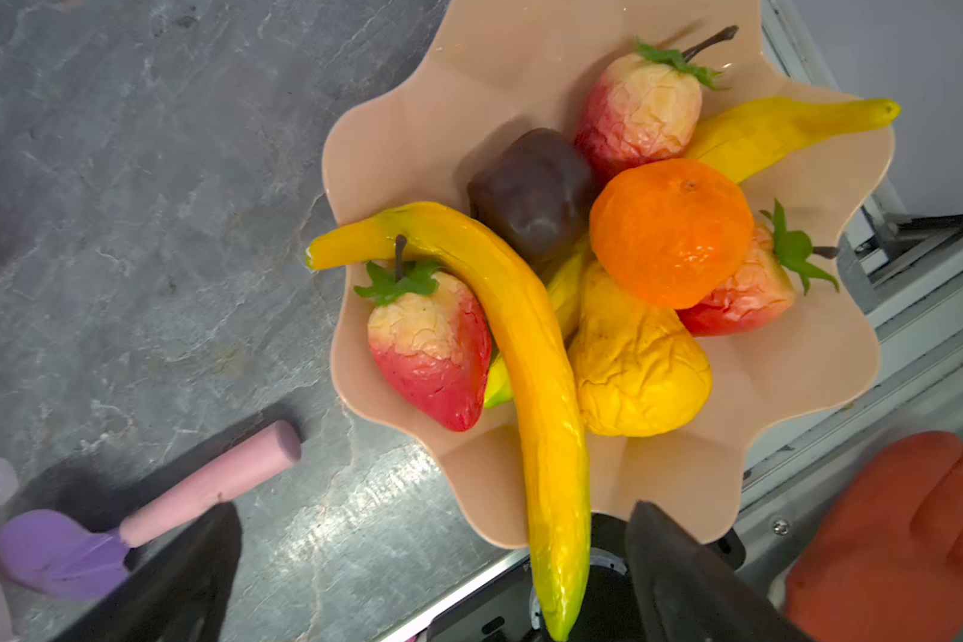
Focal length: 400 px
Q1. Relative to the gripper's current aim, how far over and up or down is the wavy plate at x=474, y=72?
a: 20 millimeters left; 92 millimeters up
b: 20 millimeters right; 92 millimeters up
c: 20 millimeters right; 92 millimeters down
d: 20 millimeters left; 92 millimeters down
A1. b: 20 millimeters right; 92 millimeters up

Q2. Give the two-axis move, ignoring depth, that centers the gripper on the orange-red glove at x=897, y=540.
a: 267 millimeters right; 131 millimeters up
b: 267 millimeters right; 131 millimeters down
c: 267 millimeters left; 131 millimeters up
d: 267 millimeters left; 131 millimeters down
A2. b: 267 millimeters right; 131 millimeters down

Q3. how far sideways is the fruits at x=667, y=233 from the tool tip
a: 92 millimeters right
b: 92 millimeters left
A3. a: 92 millimeters right

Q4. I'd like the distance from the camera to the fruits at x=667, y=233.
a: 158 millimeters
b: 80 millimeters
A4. a: 158 millimeters

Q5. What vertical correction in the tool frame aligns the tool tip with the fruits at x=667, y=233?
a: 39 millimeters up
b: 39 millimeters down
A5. a: 39 millimeters up

